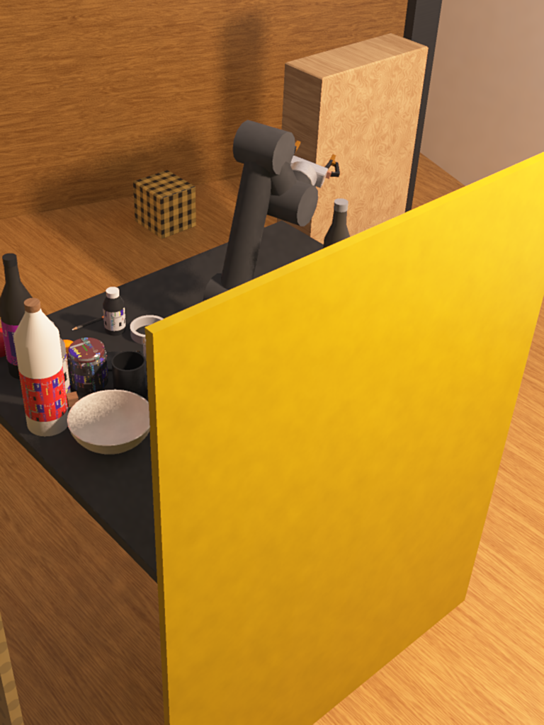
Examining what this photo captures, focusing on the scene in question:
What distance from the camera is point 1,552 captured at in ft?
9.545

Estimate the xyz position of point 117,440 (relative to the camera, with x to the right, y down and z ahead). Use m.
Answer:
(-0.326, 0.163, 1.986)

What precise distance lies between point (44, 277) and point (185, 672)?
2.606 m

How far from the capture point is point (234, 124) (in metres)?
4.813

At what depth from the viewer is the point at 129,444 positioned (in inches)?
75.03

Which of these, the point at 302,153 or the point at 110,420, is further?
the point at 302,153

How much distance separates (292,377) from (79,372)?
0.628 metres

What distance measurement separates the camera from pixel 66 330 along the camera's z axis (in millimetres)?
2296

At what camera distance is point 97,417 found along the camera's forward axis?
202.2 cm

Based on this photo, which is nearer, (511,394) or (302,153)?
(511,394)

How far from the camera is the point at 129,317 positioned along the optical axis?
2350 mm

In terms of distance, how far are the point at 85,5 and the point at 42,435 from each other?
2.778 meters

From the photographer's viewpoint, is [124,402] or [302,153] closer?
[124,402]

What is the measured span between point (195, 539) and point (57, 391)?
47.6 centimetres

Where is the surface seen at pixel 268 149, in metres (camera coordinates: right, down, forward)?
(-0.007, -0.463, 2.050)

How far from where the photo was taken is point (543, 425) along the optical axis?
349.5 cm

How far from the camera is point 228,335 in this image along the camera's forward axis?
1463 mm
